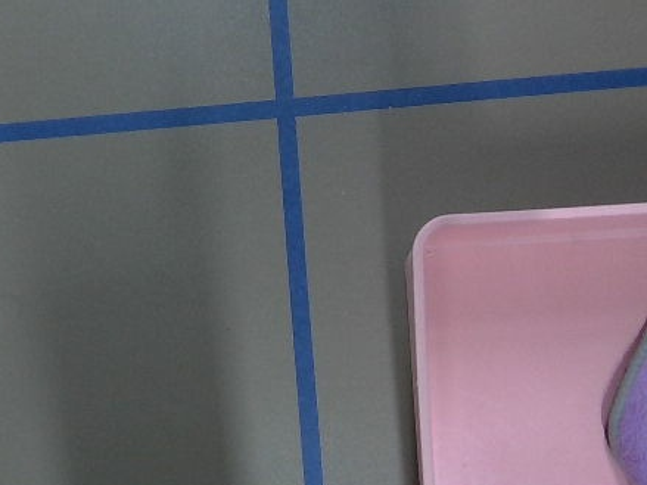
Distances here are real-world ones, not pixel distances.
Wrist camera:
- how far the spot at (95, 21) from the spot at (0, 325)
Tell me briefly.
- I get 17.5cm.
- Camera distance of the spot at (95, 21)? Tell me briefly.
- Depth: 37.1cm.
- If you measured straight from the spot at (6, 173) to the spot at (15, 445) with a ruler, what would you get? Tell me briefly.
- Straight line: 14.9cm.
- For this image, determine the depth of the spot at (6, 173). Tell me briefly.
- It's about 36.9cm away.
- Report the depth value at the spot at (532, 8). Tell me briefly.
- 37.1cm from the camera.
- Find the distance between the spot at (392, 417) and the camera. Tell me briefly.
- Roughly 36.6cm from the viewpoint.
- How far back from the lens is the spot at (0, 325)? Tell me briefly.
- 36.6cm, roughly.
